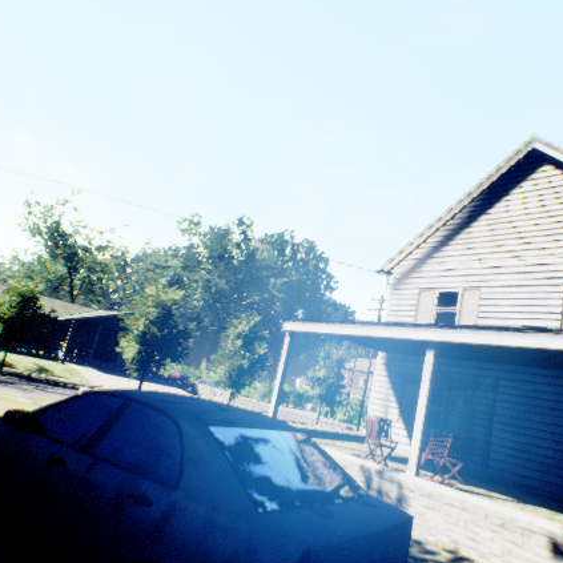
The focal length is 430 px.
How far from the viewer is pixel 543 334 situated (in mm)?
7564

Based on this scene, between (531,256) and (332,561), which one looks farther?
(531,256)

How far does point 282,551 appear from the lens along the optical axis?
2188mm

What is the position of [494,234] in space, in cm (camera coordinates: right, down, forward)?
(749, -161, 1438)

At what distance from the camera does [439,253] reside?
15799 mm

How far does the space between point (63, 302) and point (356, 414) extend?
37.1m

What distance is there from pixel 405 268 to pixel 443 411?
19.3 feet

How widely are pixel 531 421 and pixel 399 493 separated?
682cm

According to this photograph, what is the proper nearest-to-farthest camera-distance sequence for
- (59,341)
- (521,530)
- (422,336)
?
(521,530) → (422,336) → (59,341)

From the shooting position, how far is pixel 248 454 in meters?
2.94

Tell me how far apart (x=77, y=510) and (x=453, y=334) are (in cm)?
785

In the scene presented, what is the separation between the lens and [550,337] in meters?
7.46

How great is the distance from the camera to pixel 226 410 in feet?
11.8

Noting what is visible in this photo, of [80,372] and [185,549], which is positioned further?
[80,372]

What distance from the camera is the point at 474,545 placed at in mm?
5944

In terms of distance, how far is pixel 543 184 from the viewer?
1367cm

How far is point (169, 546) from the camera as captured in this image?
8.22 ft

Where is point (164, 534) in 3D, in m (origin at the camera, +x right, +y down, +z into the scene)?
(-0.70, 1.54, 2.56)

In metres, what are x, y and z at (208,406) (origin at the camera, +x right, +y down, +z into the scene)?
(-0.60, 1.06, 3.59)

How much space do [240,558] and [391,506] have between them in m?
1.56

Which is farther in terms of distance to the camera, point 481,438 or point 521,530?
point 481,438

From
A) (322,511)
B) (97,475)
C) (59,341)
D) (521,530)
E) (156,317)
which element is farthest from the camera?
(59,341)

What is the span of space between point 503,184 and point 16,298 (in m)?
29.4
